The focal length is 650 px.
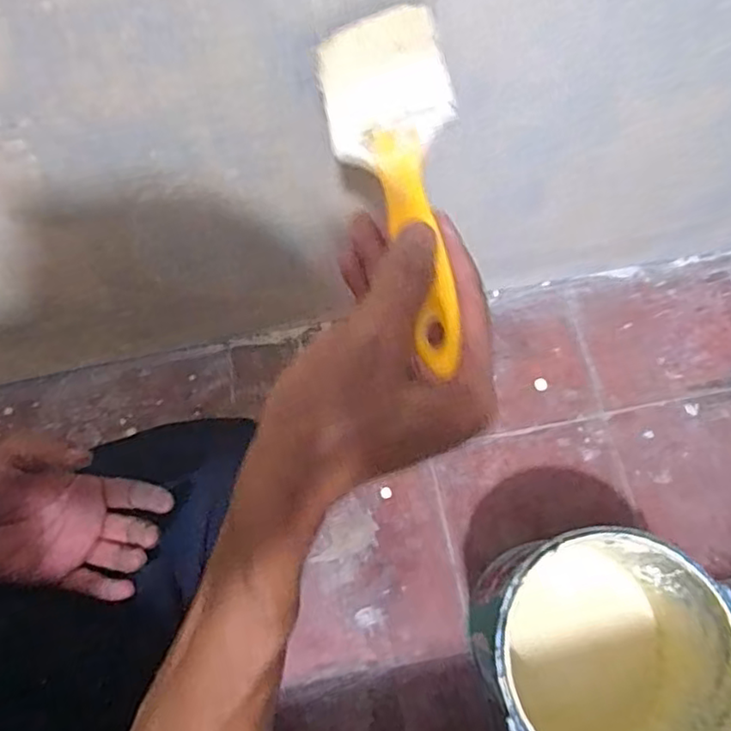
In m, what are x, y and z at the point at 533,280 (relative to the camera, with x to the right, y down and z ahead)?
(0.196, -0.100, 0.749)

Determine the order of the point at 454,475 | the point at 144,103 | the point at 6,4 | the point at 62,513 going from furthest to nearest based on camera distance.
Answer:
1. the point at 454,475
2. the point at 62,513
3. the point at 144,103
4. the point at 6,4

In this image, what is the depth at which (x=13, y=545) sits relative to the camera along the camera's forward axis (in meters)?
0.450

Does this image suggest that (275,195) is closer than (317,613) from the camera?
Yes

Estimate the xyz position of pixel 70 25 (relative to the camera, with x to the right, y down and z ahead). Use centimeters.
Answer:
(-15.0, -17.2, 32.0)

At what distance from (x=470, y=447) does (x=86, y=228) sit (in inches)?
17.27

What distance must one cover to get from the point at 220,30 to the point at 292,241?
233mm

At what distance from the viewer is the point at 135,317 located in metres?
0.647

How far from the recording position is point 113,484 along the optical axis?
0.480 m

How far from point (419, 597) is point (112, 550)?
12.84 inches

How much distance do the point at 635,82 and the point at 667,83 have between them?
0.029 meters

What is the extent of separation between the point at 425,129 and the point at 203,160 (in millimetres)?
203

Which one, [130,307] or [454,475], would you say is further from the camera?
[454,475]

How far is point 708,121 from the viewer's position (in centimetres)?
51.0

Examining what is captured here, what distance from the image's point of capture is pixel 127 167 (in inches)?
16.88

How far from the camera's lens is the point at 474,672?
640mm

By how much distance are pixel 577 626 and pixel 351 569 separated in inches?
9.10

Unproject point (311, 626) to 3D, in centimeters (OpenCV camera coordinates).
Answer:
(-5.4, 26.1, 65.8)

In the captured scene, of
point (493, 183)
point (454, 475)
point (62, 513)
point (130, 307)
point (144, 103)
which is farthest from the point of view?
point (454, 475)

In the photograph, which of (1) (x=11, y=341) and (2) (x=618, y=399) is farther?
(2) (x=618, y=399)

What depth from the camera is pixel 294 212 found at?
0.518 meters

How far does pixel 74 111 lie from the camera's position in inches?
14.70

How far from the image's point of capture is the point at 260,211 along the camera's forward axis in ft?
1.672
